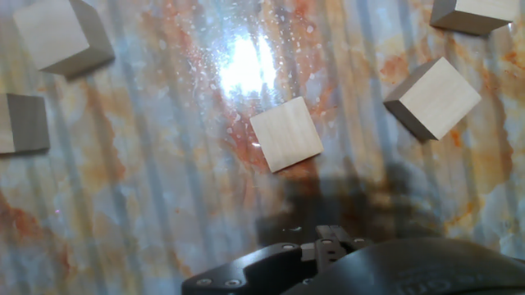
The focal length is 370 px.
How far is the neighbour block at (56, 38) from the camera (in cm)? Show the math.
Physical size ~ 8.0 cm
Opposite edges: (29, 50), (100, 20)
Size in pixels = sqrt((100 - 29)**2 + (50 - 20)**2) = 77 px
Distance from the camera = focal length * physical size / size in pixels = 370 * 8.0 / 77 = 38.4 cm
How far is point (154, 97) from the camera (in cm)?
42.4
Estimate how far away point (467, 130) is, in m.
0.432
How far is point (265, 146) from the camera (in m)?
0.373
